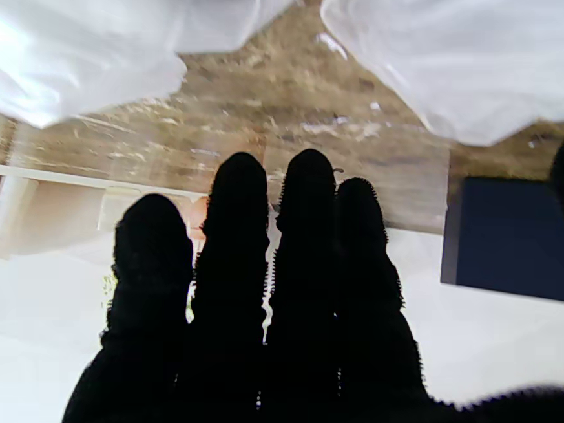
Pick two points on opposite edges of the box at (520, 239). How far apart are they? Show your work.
True size ≈ 7.5 cm
Edge pixels: (513, 293), (528, 180)
Size in pixels = √((528 − 513)² + (293 − 180)²) = 114 px
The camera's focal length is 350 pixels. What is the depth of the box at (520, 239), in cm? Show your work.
Distance from the camera = focal length × true size / size in pixels = 350 × 7.5 / 114 = 23.0 cm
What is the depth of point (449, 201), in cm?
33.3
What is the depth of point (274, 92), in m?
0.17
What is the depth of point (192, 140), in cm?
26.8
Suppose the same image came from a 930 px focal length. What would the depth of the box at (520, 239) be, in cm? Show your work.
Distance from the camera = focal length × true size / size in pixels = 930 × 7.5 / 114 = 61.2 cm
